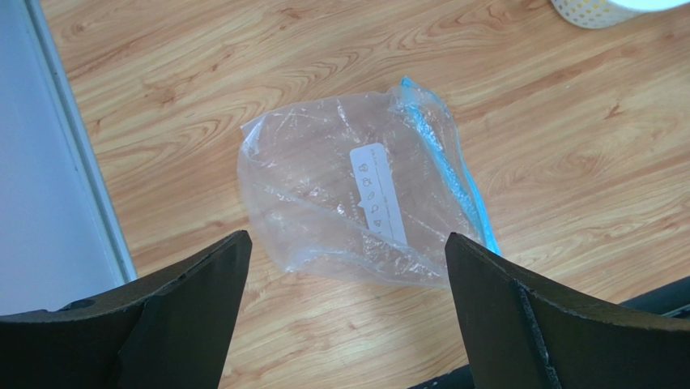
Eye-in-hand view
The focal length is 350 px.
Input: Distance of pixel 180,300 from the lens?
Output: 0.088 meters.
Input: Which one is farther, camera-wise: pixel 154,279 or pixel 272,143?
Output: Pixel 272,143.
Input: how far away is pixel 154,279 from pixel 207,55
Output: 0.407 meters.
